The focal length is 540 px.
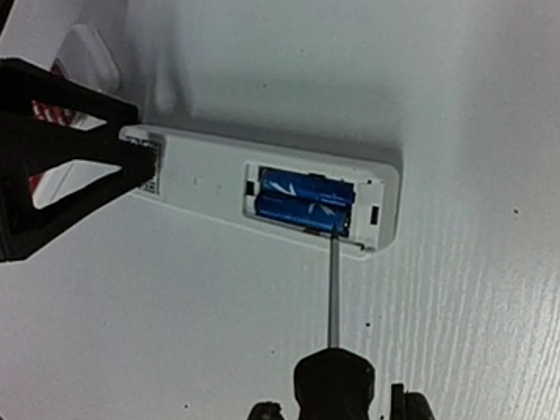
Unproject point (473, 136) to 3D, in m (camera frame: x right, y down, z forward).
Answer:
(0.071, -0.027, 0.189)

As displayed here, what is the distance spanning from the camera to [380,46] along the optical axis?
0.204 metres

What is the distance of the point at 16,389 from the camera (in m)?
0.458

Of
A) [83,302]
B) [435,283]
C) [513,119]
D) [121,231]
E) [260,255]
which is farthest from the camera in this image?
[83,302]

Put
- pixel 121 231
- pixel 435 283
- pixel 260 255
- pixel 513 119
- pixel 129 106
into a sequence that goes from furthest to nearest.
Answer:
pixel 121 231 > pixel 129 106 > pixel 260 255 > pixel 435 283 > pixel 513 119

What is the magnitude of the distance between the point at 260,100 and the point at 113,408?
0.249m

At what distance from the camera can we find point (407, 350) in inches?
8.56

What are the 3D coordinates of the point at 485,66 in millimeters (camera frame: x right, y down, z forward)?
(75, -52, 181)

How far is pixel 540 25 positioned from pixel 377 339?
14.3 centimetres

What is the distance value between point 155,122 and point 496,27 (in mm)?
184

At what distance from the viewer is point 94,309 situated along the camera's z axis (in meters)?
0.347

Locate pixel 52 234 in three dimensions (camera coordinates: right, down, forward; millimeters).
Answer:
(-105, 13, 235)

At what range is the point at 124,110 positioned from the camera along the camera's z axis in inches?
11.01

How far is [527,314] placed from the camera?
0.608 feet

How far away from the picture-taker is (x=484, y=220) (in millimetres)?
191

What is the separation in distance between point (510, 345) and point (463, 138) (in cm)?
8.3

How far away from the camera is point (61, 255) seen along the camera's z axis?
1.186ft

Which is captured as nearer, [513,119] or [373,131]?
[513,119]

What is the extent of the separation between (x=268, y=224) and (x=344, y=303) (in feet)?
0.159

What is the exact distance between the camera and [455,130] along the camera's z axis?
0.192m

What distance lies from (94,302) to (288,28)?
8.84 inches

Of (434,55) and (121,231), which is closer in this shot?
(434,55)

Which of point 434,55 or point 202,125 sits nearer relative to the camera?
point 434,55
